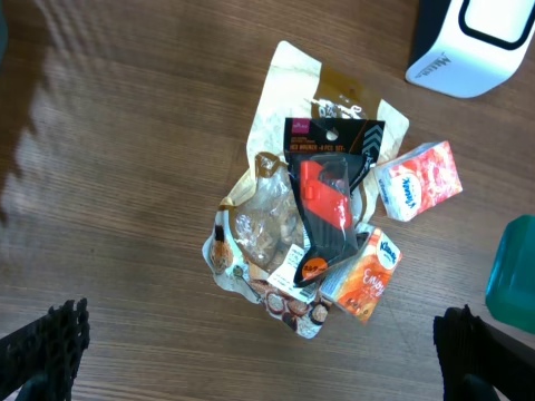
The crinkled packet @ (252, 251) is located 196 millimetres from the end effector's fingertips.
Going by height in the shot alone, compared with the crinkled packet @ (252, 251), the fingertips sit lower.
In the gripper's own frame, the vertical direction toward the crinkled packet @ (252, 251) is down.
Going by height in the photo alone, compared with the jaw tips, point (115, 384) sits lower.
